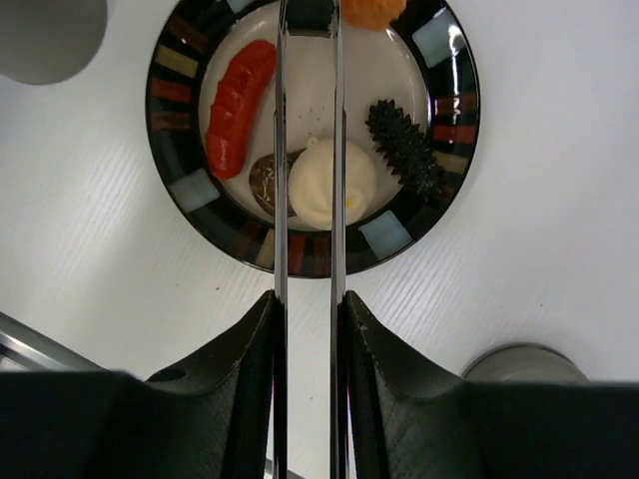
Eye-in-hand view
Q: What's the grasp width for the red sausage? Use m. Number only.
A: 0.027
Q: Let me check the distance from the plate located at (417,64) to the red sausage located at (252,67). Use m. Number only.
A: 0.112
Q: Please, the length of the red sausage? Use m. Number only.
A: 0.093
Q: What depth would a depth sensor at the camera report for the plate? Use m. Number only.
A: 0.266
